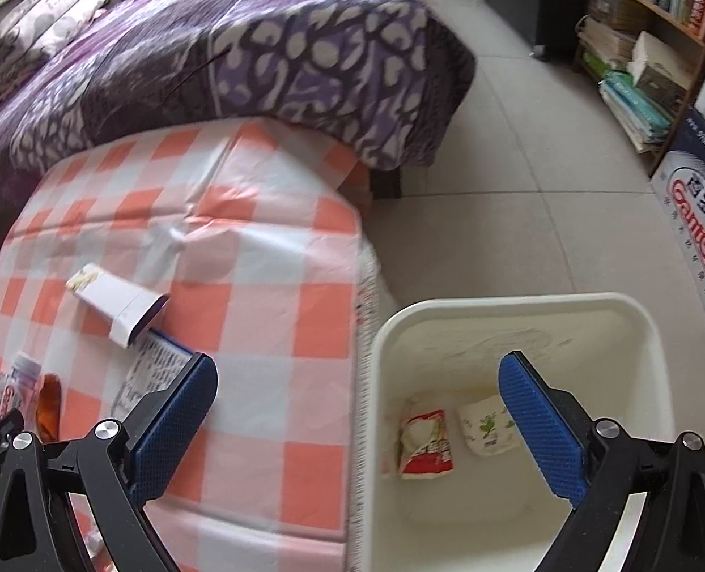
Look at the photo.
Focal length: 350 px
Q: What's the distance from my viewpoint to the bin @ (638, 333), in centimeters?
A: 20.7cm
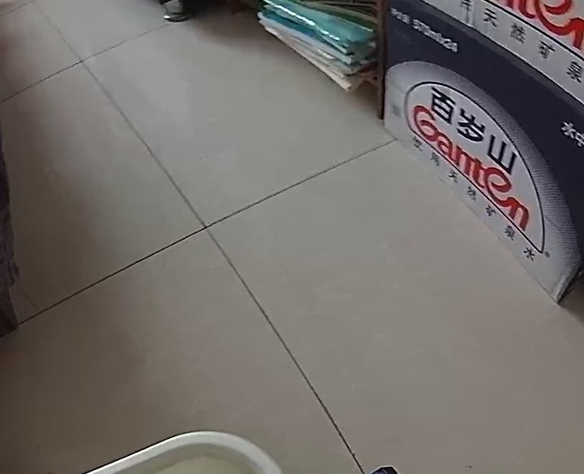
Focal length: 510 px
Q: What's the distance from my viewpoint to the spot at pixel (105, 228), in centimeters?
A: 67.2cm
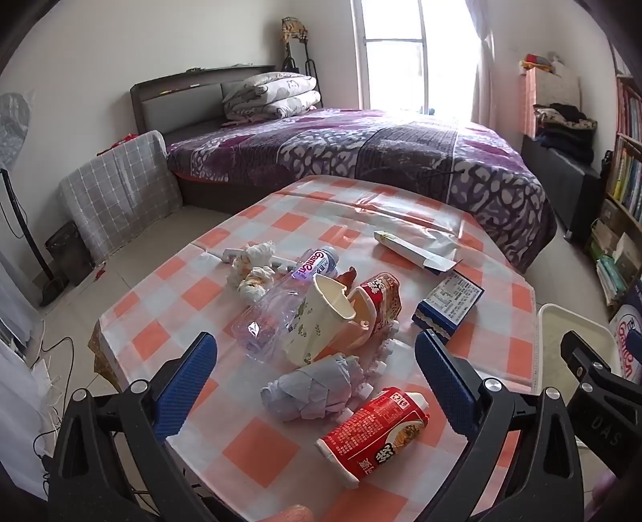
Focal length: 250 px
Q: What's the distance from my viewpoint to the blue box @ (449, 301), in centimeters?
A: 27.5cm
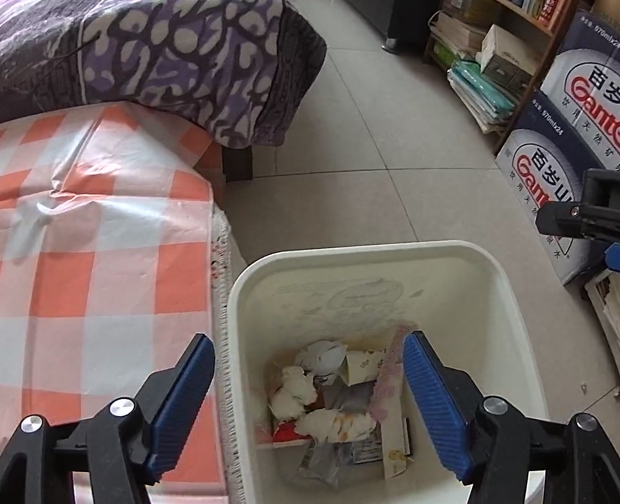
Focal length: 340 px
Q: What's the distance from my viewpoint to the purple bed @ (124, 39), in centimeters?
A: 32.9cm
